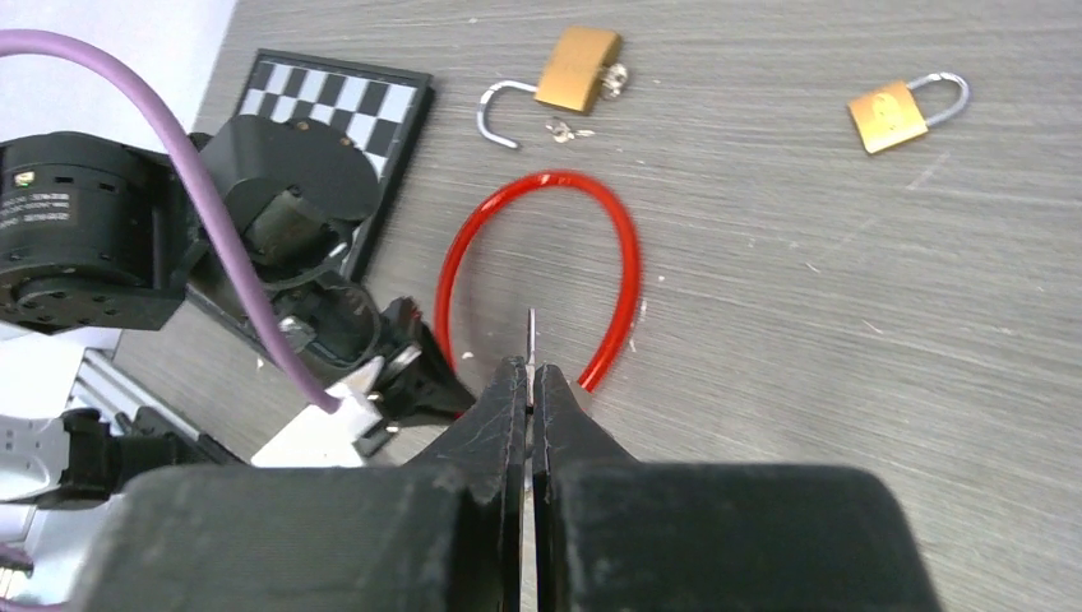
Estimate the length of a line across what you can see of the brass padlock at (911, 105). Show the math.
Physical size ≈ 3.4 cm
Edge pixels: (901, 81), (923, 133)
Size in the image = √((923 − 901)² + (133 − 81)²) = 56 px
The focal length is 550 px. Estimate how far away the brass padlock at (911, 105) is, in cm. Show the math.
Distance = focal length × physical size ÷ size in the image = 550 × 3.4 ÷ 56 = 33.4 cm
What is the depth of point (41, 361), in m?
0.766
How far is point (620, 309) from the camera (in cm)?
38.6
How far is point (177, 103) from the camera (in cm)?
78.3
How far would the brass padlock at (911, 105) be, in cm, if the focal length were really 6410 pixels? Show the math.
Distance = focal length × physical size ÷ size in the image = 6410 × 3.4 ÷ 56 = 389.2 cm
